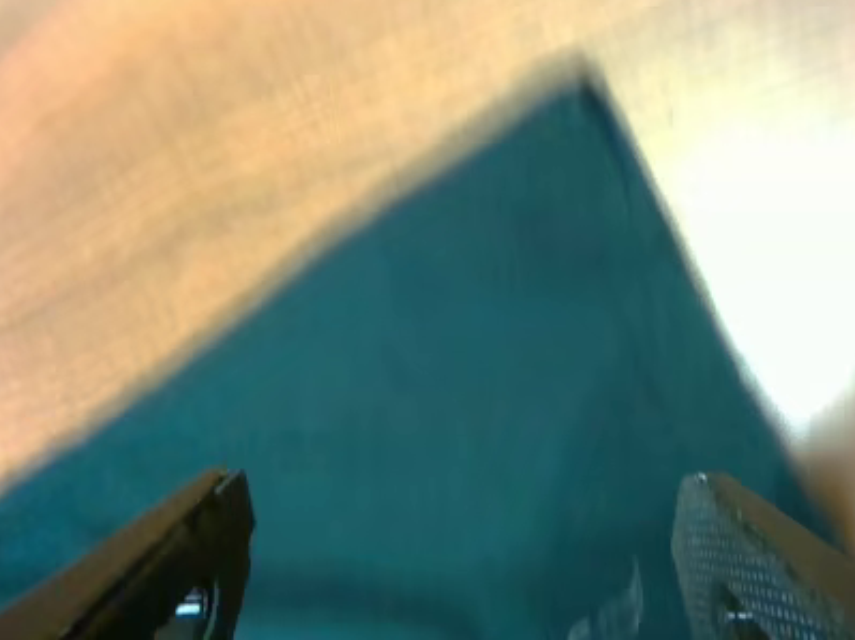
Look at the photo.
fingertips to the dark garment at 463,403, forward component along the tool axis only?
Options: 15.4 cm | 10.0 cm
10.0 cm
